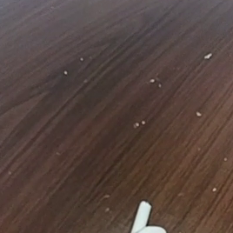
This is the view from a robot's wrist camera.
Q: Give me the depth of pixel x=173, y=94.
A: 21 centimetres.
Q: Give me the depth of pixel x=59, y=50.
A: 28 centimetres.
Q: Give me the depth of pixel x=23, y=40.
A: 31 centimetres.
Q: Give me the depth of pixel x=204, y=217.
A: 14 centimetres.
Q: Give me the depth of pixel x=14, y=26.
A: 34 centimetres.
